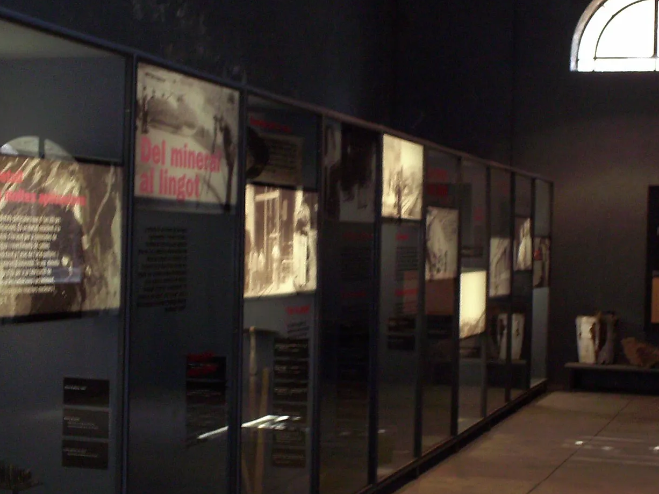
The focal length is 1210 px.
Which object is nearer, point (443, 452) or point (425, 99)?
point (443, 452)

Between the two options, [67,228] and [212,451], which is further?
[212,451]

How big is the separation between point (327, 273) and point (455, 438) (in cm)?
262

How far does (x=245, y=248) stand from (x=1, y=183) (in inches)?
71.5

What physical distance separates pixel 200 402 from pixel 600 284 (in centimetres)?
876

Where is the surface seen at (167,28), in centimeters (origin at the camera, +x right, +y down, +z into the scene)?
(-108, -146, 815)

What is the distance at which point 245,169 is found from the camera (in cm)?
512

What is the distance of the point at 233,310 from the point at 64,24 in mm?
2537

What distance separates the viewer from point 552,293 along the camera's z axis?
1328 centimetres

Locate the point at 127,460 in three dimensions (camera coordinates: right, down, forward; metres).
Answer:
(-0.70, 0.74, 4.22)

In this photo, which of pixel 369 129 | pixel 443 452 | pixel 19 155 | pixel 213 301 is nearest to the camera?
pixel 19 155

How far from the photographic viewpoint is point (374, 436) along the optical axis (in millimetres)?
6909

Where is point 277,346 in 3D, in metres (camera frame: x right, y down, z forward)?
(-0.25, 0.48, 5.79)

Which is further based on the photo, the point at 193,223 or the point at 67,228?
the point at 193,223

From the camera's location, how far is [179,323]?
495 cm

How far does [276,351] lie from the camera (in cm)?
579

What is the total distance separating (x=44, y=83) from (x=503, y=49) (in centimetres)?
1003

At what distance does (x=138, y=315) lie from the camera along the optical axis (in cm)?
497

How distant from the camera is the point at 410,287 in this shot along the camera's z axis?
25.2 feet

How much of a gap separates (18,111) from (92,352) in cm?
86

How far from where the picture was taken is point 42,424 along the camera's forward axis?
13.7 ft

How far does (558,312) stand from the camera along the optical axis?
13.2 m

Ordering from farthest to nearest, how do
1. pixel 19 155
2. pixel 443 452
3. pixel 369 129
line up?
pixel 443 452
pixel 369 129
pixel 19 155
